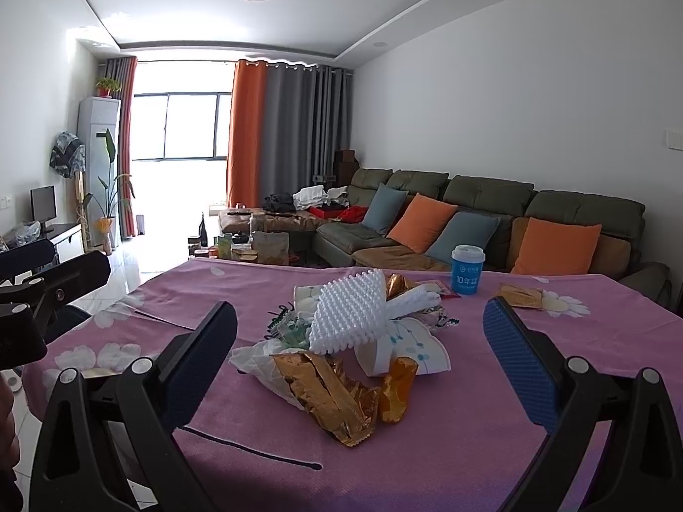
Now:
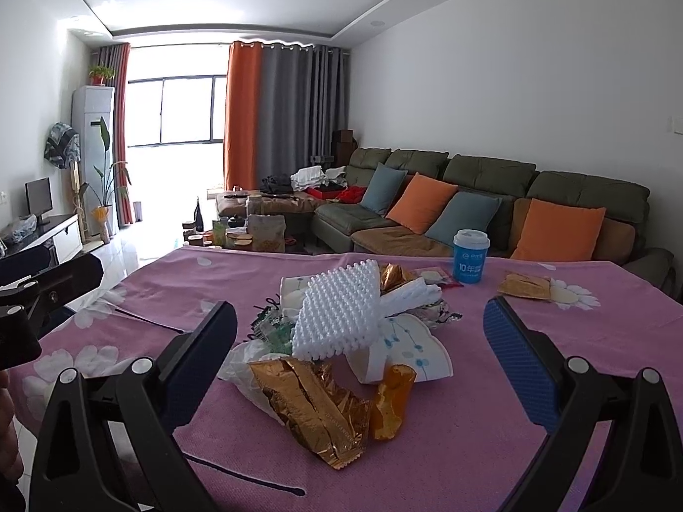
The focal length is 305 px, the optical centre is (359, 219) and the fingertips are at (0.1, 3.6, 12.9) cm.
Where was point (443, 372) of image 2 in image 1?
[442, 367]
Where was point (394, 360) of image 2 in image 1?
[399, 354]
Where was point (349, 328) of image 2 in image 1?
[361, 324]
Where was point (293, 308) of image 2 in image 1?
[307, 311]
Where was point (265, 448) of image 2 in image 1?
[284, 429]
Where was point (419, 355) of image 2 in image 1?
[420, 350]
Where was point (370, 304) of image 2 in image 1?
[378, 304]
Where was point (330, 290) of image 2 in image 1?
[342, 294]
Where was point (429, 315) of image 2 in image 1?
[429, 320]
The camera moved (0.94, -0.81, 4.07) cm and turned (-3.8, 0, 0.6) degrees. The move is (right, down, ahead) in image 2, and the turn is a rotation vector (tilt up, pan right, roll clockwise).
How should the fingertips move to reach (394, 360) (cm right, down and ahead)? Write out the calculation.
Same point in image 1: (399, 354)
Lens distortion: small
Without the rotation = (399, 354) rotated by (3.8, 0, -0.6) degrees = (399, 330)
Shift in y = 330 - 360 = -30 px
Pixels from centre = 330 - 219 = 111 px
Depth = (focal length * move down - pixels from centre * move ahead) / shift = (305 * (-0.81) - 111 * 4.07) / (-30) = (-247.05 - 451.77) / (-30) = -698.82 / (-30) = 23.3 cm
Right of the camera ~ 3.0 cm
Down from the camera ~ 11.8 cm
From the fingertips = (right, down, depth) - fingertips = (3.0, 11.8, 23.3) - (0.1, 3.6, 12.9) = (2.9, 8.2, 10.4) cm
Between the fingers? no
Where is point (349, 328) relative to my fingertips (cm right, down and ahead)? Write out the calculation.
Same point in image 1: (361, 324)
Lens distortion: small
Without the rotation = (361, 324) rotated by (3.8, 0, -0.6) degrees = (362, 302)
Shift in y = 302 - 328 = -26 px
Pixels from centre = 302 - 219 = 83 px
Depth = (focal length * move down - pixels from centre * move ahead) / shift = (305 * (-0.81) - 83 * 4.07) / (-26) = (-247.05 - 337.81) / (-26) = -584.86 / (-26) = 22.5 cm
Right of the camera ~ -0.7 cm
Down from the camera ~ 8.4 cm
From the fingertips = (right, down, depth) - fingertips = (-0.7, 8.4, 22.5) - (0.1, 3.6, 12.9) = (-0.8, 4.8, 9.6) cm
Between the fingers? no
